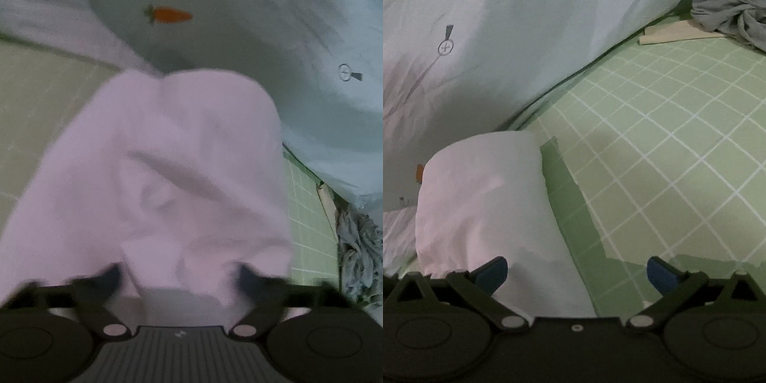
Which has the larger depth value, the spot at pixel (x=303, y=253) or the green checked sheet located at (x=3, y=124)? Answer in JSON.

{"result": "spot at pixel (x=303, y=253)"}

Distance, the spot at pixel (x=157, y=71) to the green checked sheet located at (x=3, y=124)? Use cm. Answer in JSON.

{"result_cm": 23.9}

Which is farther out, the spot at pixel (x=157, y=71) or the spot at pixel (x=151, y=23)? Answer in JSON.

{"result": "spot at pixel (x=157, y=71)"}

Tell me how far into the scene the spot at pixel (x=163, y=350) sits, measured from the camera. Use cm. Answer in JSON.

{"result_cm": 4.7}

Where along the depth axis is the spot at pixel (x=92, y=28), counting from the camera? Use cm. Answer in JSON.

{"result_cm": 23.5}

